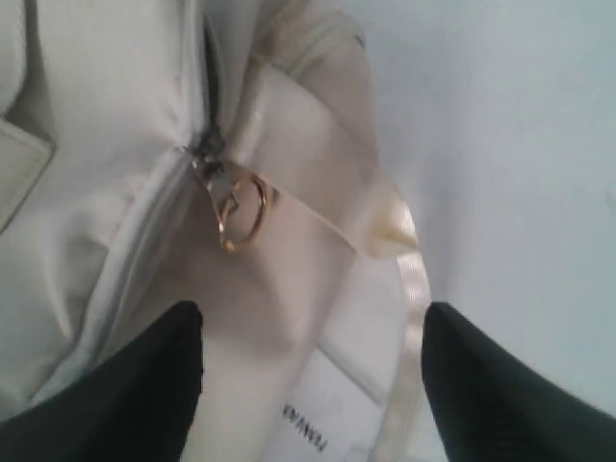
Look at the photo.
(1) At what distance from the camera does the point at 343,425 appear? Reply in plain English.
Solution: Its depth is about 24.5 cm.
(2) Find the depth of the point at 561,129. Reply in plain English.
Solution: It's 29.0 cm away.
(3) What depth would a depth sensor at the camera report for the point at 526,119? Reply in plain English.
Solution: It's roughly 29.4 cm from the lens.
(4) From this vantage point, how far off is the point at 547,365? Reply in plain English.
Solution: Depth: 25.0 cm.
(5) Give me the depth of the point at 408,431. Reply in plain English.
Solution: Depth: 24.1 cm.
